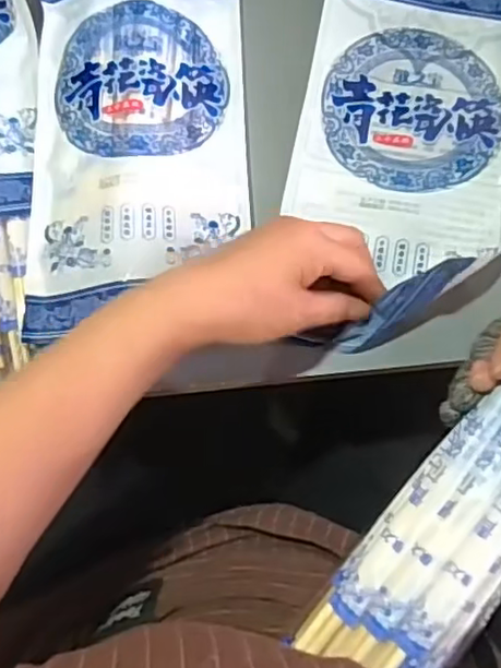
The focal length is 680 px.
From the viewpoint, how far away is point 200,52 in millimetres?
460

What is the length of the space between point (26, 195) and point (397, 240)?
0.242 meters

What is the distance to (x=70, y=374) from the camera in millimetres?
332

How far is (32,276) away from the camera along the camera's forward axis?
0.421 metres

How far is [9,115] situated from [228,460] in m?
0.320

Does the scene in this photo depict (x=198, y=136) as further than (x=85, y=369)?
Yes

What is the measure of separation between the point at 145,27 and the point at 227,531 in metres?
0.348

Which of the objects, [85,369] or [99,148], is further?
[99,148]

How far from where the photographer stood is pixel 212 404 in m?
0.577

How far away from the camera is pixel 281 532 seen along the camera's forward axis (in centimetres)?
47.9

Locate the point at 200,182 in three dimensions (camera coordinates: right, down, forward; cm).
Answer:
(-3.2, -9.8, 43.2)

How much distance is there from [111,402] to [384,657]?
0.547ft

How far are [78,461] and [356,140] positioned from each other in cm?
27.3

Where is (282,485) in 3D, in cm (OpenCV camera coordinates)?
(2.7, 12.5, 59.8)

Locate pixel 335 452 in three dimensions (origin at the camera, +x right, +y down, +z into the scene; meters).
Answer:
(0.073, 0.099, 0.601)

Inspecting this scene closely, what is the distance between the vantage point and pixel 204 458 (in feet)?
1.889

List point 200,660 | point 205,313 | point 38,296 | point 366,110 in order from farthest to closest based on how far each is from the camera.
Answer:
point 366,110
point 38,296
point 205,313
point 200,660

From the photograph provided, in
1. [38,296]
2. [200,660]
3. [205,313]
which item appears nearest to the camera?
[200,660]

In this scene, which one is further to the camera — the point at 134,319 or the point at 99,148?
the point at 99,148

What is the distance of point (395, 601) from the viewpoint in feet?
1.022

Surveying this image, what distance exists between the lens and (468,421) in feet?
1.043

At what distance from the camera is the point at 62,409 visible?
32.8cm

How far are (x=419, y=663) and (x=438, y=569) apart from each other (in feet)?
0.131
